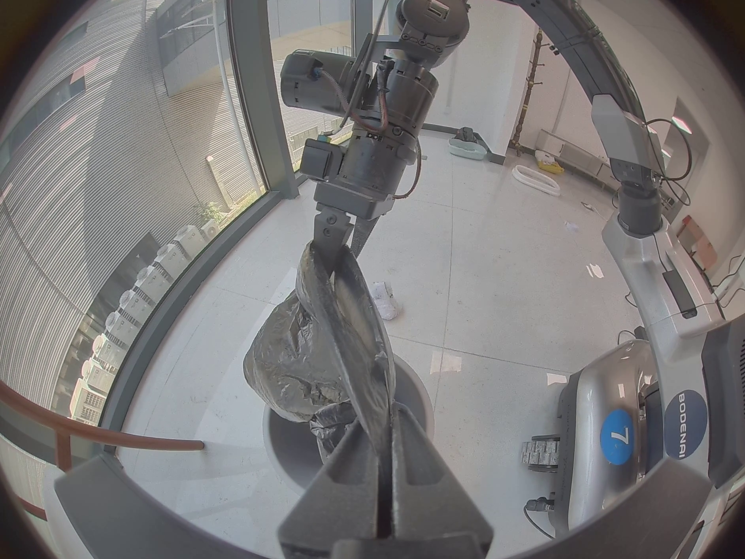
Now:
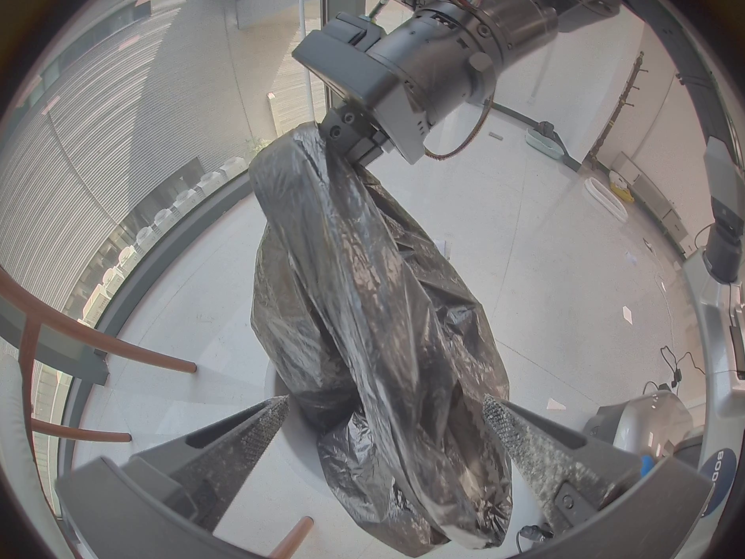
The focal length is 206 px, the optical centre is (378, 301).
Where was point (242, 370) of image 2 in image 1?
[243, 437]
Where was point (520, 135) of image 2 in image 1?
[442, 147]
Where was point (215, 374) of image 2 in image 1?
[221, 447]
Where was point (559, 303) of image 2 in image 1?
[506, 297]
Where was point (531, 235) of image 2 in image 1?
[467, 244]
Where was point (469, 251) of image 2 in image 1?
[412, 279]
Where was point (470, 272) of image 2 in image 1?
[416, 298]
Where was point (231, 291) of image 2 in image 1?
[215, 370]
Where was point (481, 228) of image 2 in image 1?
[419, 254]
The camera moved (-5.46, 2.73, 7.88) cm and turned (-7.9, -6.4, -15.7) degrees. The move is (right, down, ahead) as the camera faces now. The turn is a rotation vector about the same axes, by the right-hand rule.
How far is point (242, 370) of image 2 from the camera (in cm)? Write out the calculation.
In image 1: (243, 437)
Lens distortion: too large to triangulate
Estimated depth ≈ 39.3 cm
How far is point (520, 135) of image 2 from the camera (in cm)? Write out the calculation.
In image 1: (442, 147)
Lens distortion: too large to triangulate
Estimated depth ≈ 136.9 cm
